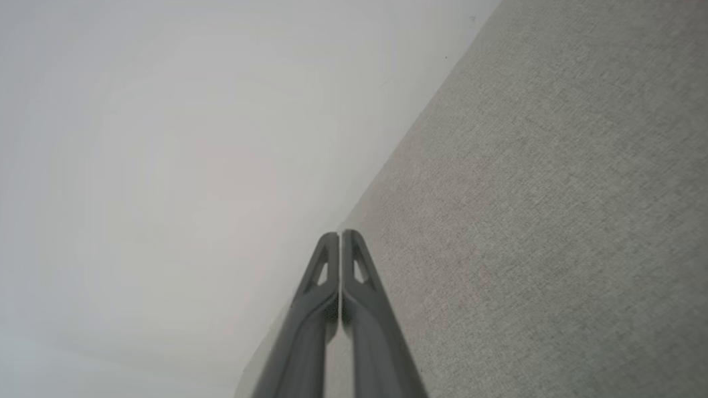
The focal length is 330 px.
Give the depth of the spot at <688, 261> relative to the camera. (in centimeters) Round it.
Approximately 14cm
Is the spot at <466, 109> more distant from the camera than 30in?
No
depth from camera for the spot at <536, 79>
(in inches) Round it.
Approximately 10in
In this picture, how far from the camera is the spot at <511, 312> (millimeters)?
Approximately 191mm
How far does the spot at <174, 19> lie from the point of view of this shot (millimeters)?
Approximately 419mm
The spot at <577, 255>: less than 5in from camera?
No
